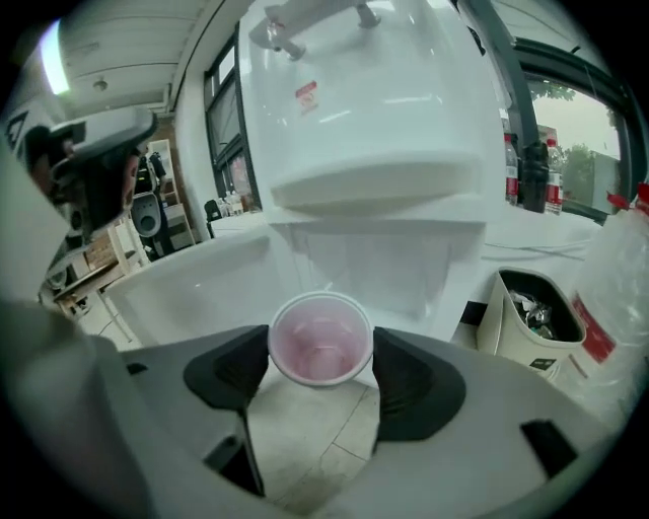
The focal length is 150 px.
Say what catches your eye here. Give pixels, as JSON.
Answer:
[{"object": "small pink plastic cup", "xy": [318, 340]}]

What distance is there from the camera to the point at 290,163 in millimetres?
200

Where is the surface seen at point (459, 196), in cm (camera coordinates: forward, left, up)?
(9.7, -11.1, 4.8)

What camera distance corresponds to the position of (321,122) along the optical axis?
0.157m

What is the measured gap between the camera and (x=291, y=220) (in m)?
0.215

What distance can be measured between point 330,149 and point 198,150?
2.246m

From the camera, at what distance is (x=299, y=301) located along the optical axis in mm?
99

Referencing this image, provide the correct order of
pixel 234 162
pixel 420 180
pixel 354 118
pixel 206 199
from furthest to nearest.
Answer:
pixel 206 199 → pixel 234 162 → pixel 354 118 → pixel 420 180

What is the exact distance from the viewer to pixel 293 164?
200 mm

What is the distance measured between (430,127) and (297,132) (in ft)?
0.539

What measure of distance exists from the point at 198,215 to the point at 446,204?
256.8 cm

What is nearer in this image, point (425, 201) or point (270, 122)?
point (425, 201)

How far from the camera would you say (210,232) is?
1.503 metres

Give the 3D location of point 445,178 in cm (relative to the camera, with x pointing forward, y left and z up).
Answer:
(9.6, -9.7, 6.0)

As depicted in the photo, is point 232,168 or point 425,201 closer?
point 425,201

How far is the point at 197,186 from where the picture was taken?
1449mm

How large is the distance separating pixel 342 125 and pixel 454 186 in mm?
139

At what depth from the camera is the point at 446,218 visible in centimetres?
11.0
